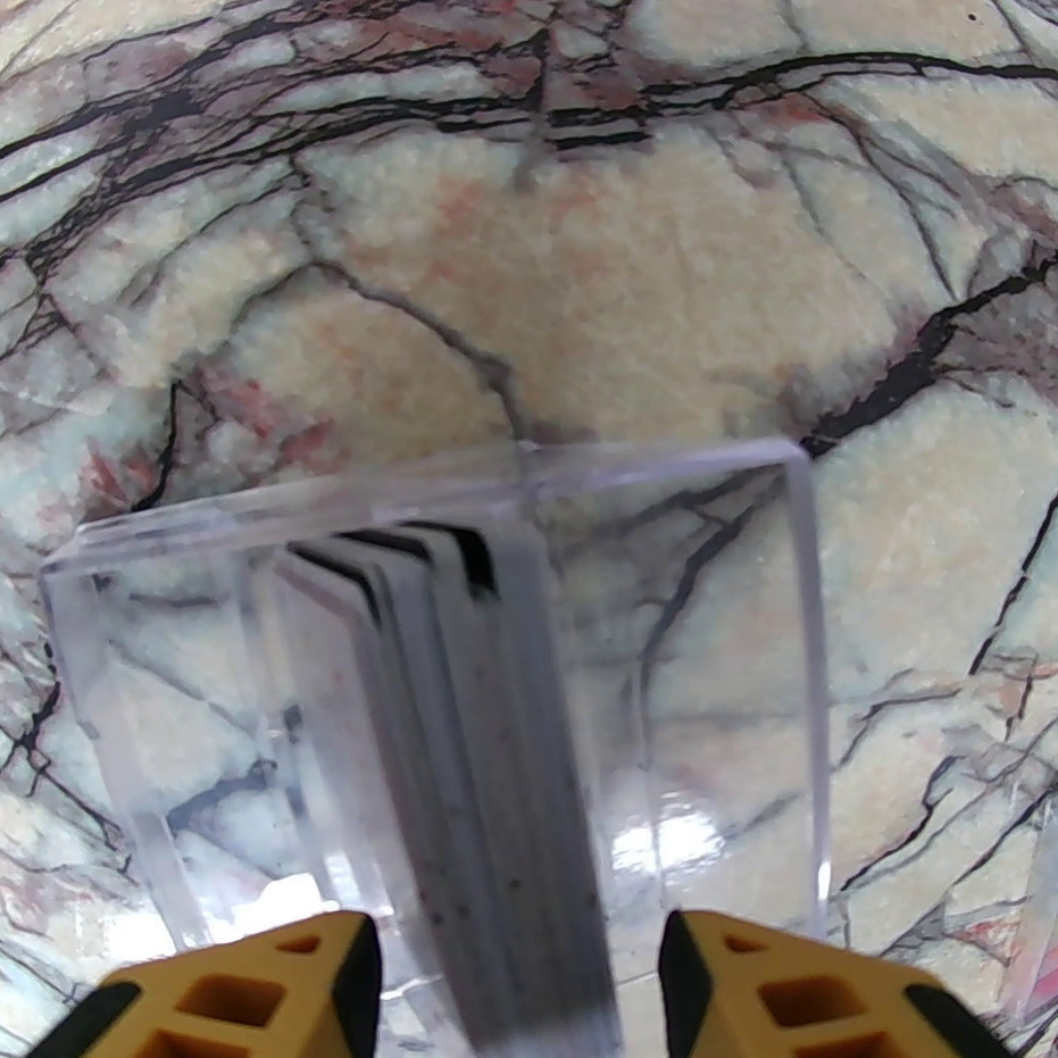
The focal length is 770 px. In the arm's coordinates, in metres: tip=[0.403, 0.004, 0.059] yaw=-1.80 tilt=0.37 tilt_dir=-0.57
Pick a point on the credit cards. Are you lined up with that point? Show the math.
Credit cards: pixel (509, 716)
Going straight down, the gripper lands at: (547, 887)
Error right in the picture ≈ -0.004 m
Error up in the picture ≈ 0.026 m
Picture right, in the arm's axes = (cos(yaw), sin(yaw)) = (cos(-1.80), sin(-1.80)) = (-0.227, -0.974)
Picture up, in the arm's axes = (-sin(yaw), cos(yaw)) = (0.974, -0.227)
Move = error right × picture right + error up × picture up = -0.004 × (-0.227, -0.974) + 0.026 × (0.974, -0.227) = (0.026, -0.002) m
Target = tip + move = (0.403, 0.004) + (0.026, -0.002) = (0.429, 0.002) m
Length of the move = √(0.026² + (-0.002)²) = 0.026 m
Lined up (within 0.02 m)? 0.026 ≥ 0.02, so no
